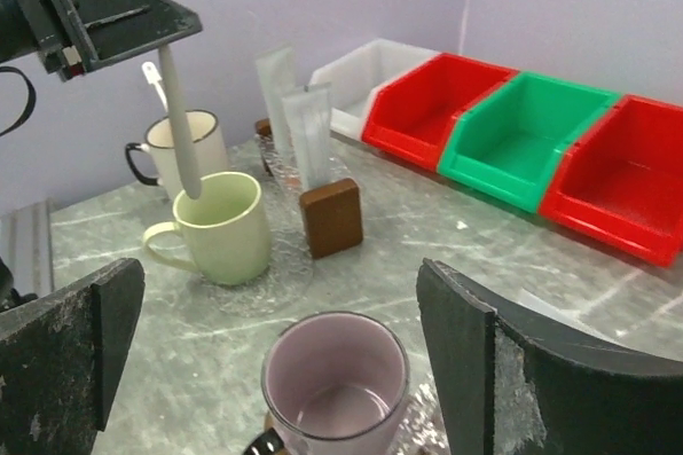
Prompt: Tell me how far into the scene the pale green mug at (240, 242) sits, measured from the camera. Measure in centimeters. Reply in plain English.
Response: The range from the camera to the pale green mug at (240, 242) is 47.5 centimeters.

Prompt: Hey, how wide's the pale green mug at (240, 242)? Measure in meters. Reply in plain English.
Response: The breadth of the pale green mug at (240, 242) is about 0.118 meters.

